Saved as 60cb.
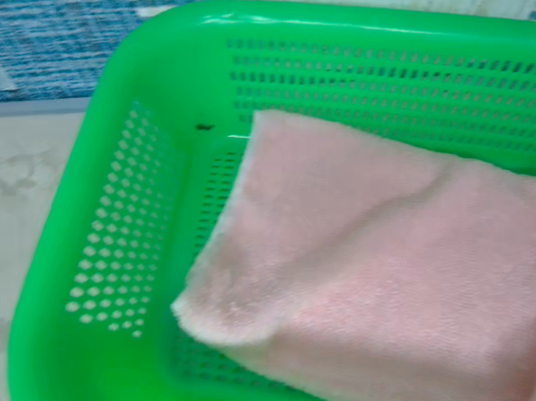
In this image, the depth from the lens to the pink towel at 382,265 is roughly 24.8 cm.
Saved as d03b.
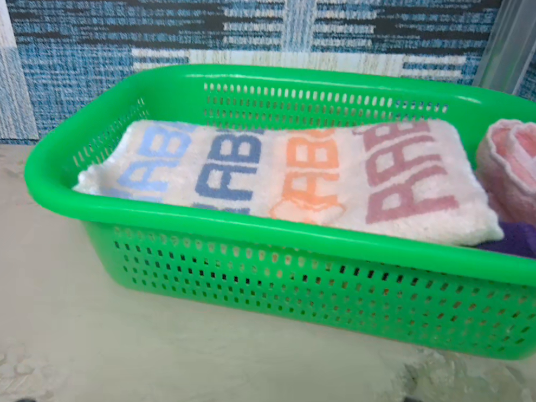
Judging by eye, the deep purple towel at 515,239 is 20.2 cm from the camera.
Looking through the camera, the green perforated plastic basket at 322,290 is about 22.0 cm away.
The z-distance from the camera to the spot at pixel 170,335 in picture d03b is 23.7 cm.
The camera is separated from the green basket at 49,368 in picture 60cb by 16.9 cm.
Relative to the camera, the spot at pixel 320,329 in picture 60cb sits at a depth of 23.5 cm.
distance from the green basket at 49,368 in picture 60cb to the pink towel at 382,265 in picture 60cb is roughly 19.7 cm
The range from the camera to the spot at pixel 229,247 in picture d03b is 20.2 cm.
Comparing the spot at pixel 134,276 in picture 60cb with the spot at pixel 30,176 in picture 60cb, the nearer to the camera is the spot at pixel 134,276 in picture 60cb.
